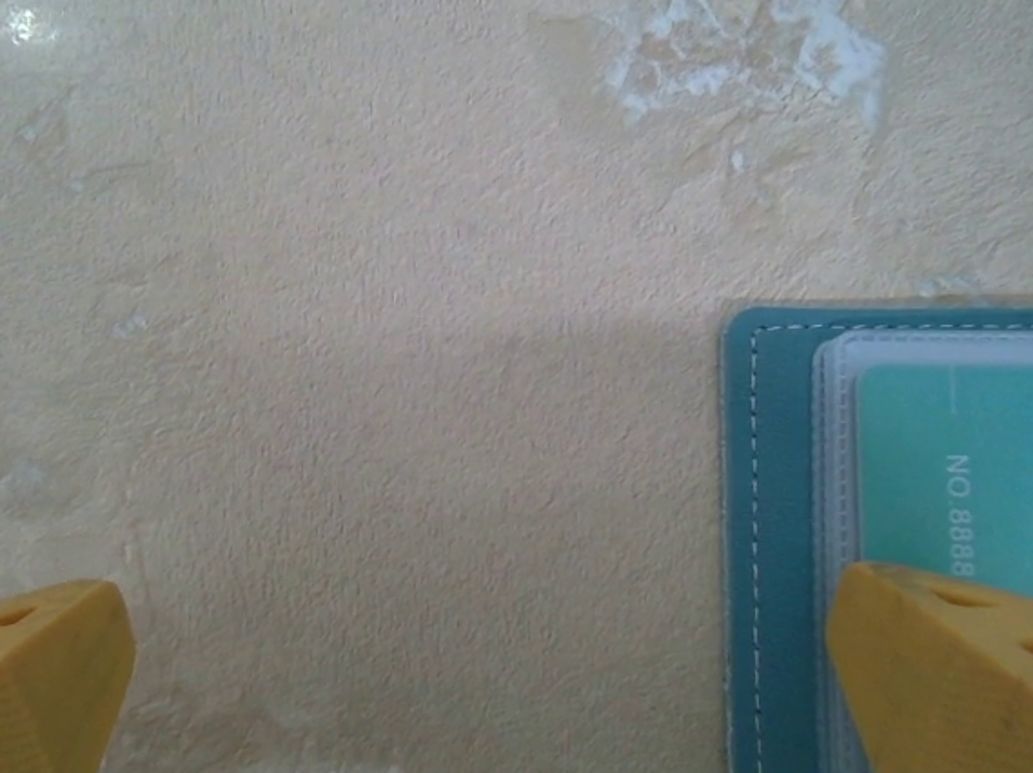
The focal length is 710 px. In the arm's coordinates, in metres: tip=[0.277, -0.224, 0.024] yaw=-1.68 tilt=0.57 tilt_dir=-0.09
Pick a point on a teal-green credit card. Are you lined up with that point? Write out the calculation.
Teal-green credit card: at (955, 440)
Spot straight below the gripper: (473, 587)
Gap right in the picture ≈ 0.065 m
Gap up in the picture ≈ 0.021 m
Picture right, in the arm's axes = (cos(yaw), sin(yaw)) = (cos(-1.68), sin(-1.68)) = (-0.109, -0.994)
Picture up, in the arm's axes = (-sin(yaw), cos(yaw)) = (0.994, -0.109)
Move = gap right × picture right + gap up × picture up = 0.065 × (-0.109, -0.994) + 0.021 × (0.994, -0.109) = (0.014, -0.067) m
Goal = tip + move = (0.277, -0.224) + (0.014, -0.067) = (0.291, -0.291) m
Distance to move = √(0.014² + (-0.067)²) = 0.068 m
Lined up (within 0.02 m)? 0.068 ≥ 0.02, so no
